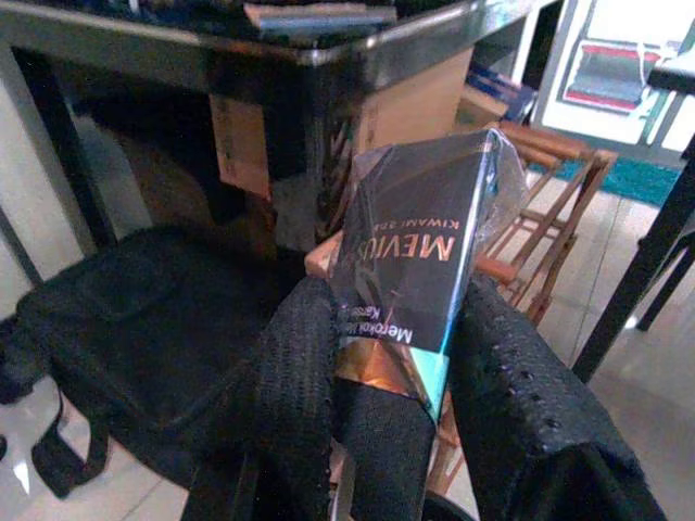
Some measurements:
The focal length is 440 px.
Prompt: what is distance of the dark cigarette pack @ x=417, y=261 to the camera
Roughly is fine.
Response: 9 cm

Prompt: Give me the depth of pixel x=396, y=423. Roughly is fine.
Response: 8 cm

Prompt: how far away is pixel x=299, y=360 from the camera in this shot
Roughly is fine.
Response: 7 cm

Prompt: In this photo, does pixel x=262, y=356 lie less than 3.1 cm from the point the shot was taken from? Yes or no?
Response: No

